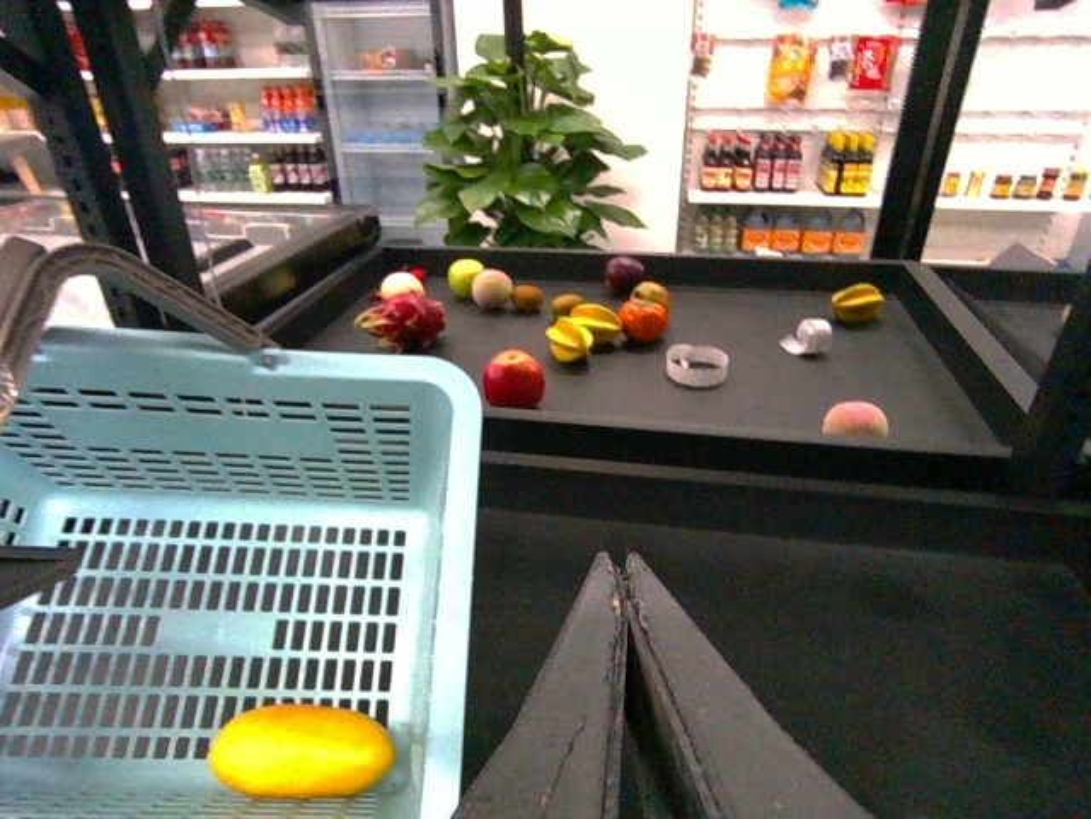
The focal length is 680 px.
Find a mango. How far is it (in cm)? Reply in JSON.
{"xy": [302, 751], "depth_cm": 43.9}
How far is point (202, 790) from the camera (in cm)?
46.5
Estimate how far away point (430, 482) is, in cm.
52.4
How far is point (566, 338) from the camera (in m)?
1.158
